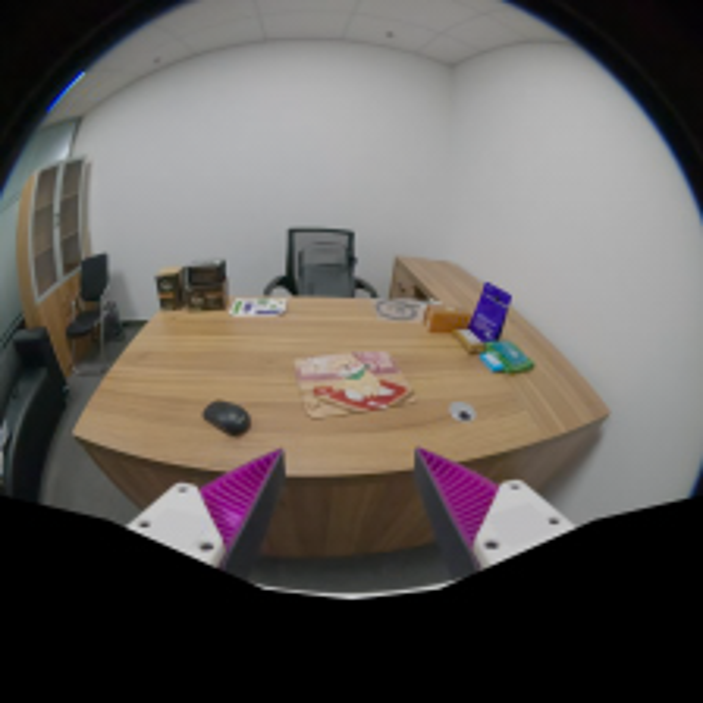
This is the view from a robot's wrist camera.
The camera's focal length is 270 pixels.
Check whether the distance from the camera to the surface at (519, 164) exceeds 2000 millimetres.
No.
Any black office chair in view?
Yes.
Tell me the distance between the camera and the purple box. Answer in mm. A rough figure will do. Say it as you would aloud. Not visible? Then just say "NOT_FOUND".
Eight hundred fifty-seven millimetres.
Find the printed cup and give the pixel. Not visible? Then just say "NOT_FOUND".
NOT_FOUND
